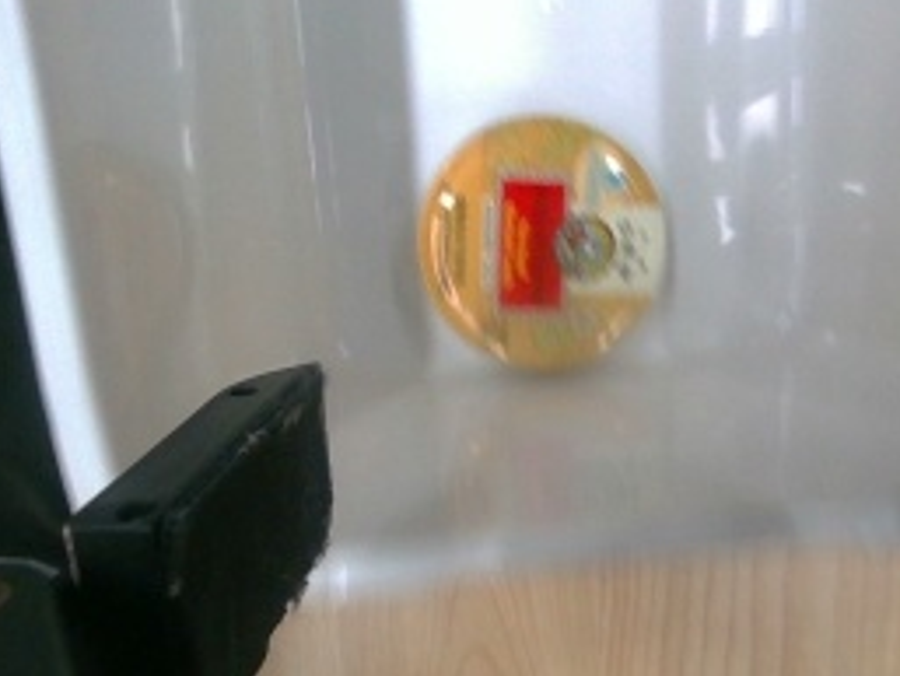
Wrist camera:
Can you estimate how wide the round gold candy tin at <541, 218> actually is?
7.2 centimetres.
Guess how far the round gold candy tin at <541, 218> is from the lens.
22.2 centimetres.
